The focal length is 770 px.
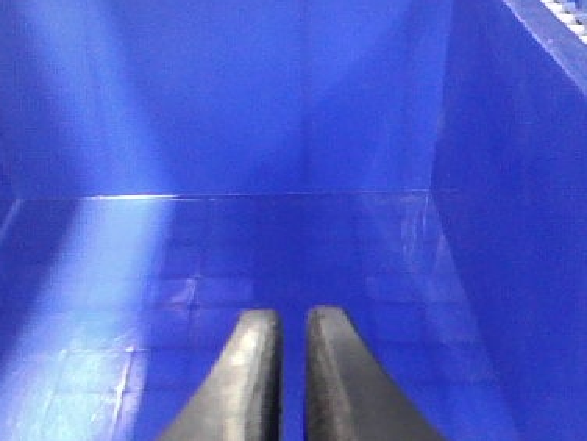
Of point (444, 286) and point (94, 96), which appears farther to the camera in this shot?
point (94, 96)

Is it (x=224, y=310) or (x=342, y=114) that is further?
(x=342, y=114)

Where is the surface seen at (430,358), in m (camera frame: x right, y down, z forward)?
(0.069, 0.070, 0.397)

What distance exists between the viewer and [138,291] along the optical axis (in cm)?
44.8

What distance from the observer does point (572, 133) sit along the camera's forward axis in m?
0.29

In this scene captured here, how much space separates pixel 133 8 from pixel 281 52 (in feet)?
0.31

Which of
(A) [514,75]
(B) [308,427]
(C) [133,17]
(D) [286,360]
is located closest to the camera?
(B) [308,427]

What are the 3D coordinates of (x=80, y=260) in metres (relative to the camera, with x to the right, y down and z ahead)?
(-0.131, 0.024, 0.476)

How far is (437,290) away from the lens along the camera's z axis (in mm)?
443

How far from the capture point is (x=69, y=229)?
19.95 inches

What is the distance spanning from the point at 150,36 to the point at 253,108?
80 mm

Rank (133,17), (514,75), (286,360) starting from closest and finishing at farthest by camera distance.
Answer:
1. (514,75)
2. (286,360)
3. (133,17)

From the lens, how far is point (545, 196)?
31.6 centimetres

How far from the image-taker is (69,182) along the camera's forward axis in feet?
1.74

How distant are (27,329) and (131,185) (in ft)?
0.46

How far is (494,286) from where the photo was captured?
15.24 inches

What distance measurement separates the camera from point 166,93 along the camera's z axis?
1.620ft

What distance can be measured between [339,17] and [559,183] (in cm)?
21.5

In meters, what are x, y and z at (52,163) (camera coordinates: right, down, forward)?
(-0.164, -0.039, 0.522)

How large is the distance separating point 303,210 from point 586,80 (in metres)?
0.26

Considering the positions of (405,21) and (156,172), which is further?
(156,172)

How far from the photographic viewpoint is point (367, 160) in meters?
0.52

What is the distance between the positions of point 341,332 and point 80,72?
41.9 centimetres
